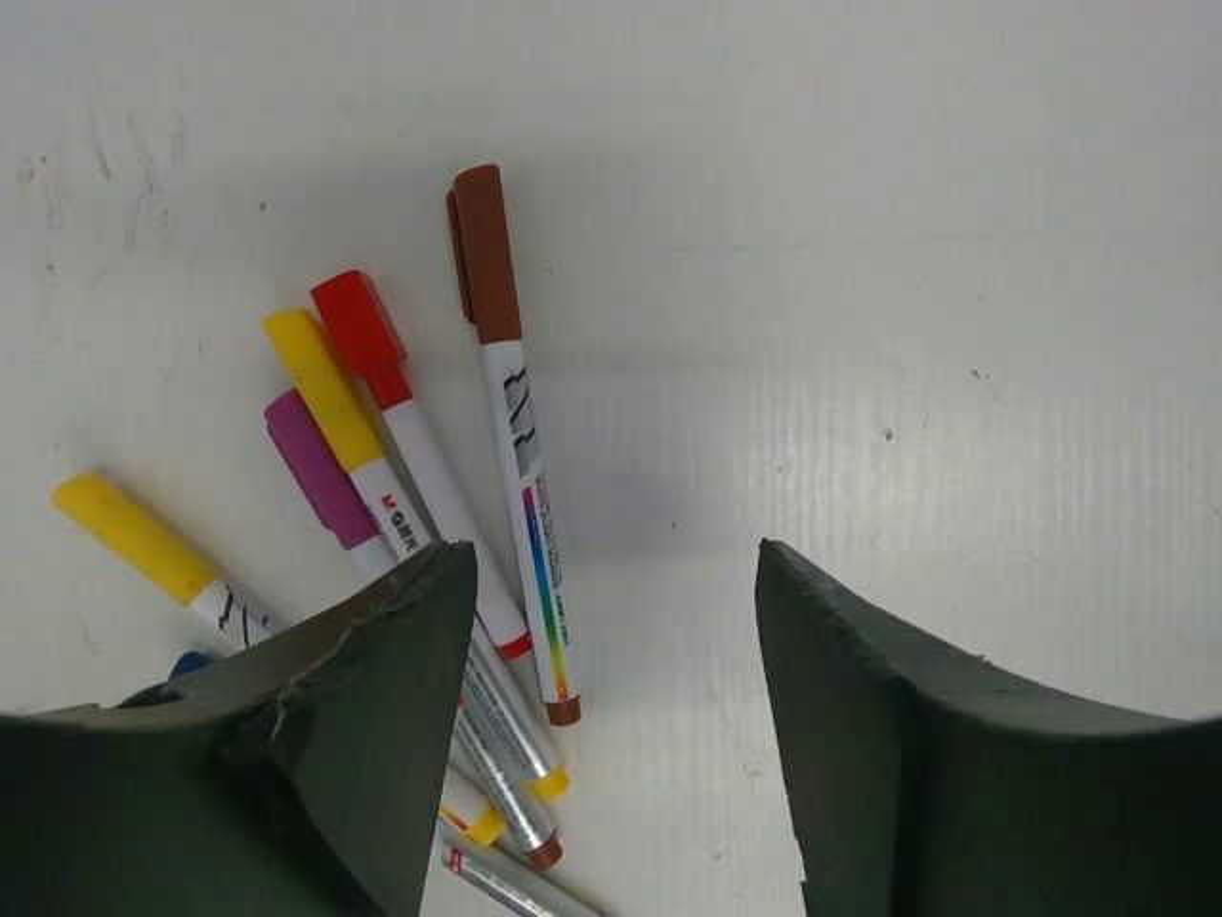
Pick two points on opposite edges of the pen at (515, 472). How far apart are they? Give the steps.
Physical size: about 14.0 cm
Opposite edges: (469, 170), (555, 725)
Apparent size = sqrt((555 - 469)^2 + (725 - 170)^2) = 562 px
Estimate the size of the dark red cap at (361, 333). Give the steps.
Physical size: about 3.4 cm
Opposite edges: (333, 277), (397, 404)
Apparent size = sqrt((397 - 333)^2 + (404 - 277)^2) = 142 px
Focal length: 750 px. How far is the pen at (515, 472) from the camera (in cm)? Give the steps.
Depth = focal length * physical size / apparent size = 750 * 14.0 / 562 = 18.7 cm
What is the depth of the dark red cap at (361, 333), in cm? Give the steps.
Depth = focal length * physical size / apparent size = 750 * 3.4 / 142 = 18.0 cm
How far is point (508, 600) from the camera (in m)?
0.193
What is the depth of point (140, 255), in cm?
19.0
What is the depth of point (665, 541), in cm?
19.8
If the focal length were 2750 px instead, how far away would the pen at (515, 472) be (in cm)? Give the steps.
Depth = focal length * physical size / apparent size = 2750 * 14.0 / 562 = 68.5 cm
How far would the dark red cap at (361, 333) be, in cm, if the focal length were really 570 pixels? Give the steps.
Depth = focal length * physical size / apparent size = 570 * 3.4 / 142 = 13.6 cm
